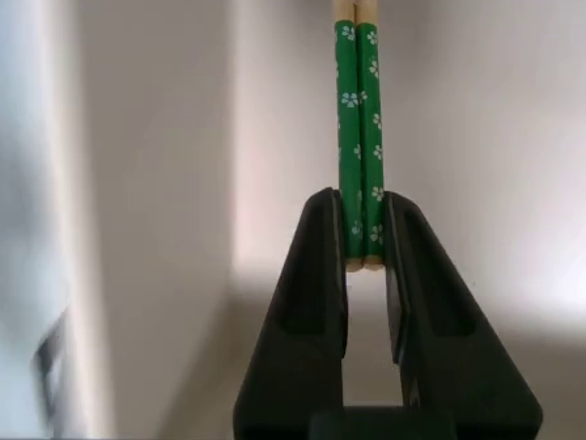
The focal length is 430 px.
Q: From where this photo was taken, how far away is the spot at column 428, row 12? Report lengths in meters. Roughly is fine.
A: The spot at column 428, row 12 sits about 0.24 meters away.
Q: How far is the spot at column 459, row 203 away from the spot at column 306, row 181? Report lengths in meters. Roughly is fine.
A: The distance is about 0.10 meters.
Q: Taking 0.2 meters as the threshold, is the spot at column 509, row 322 beyond it from the camera?
A: Yes.
